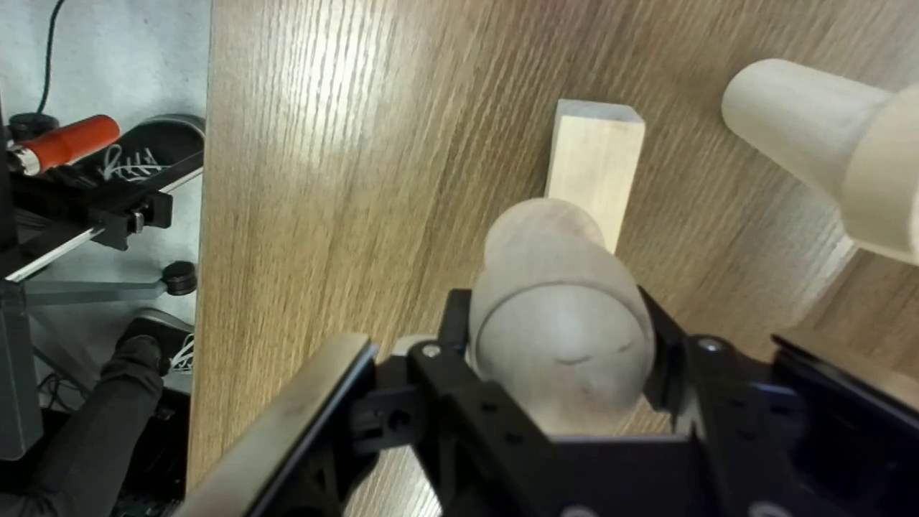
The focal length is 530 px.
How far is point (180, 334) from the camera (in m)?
1.153
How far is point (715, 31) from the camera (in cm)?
19.1
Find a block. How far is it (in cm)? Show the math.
Location: (596, 164)
Edges: (548, 166), (633, 181)
Apparent size = √((633 − 548)² + (181 − 166)²) = 86 px
True size ≈ 3.1 cm
Depth = focal length × true size ÷ apparent size = 530 × 3.1 ÷ 86 = 19.1 cm
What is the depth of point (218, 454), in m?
0.339
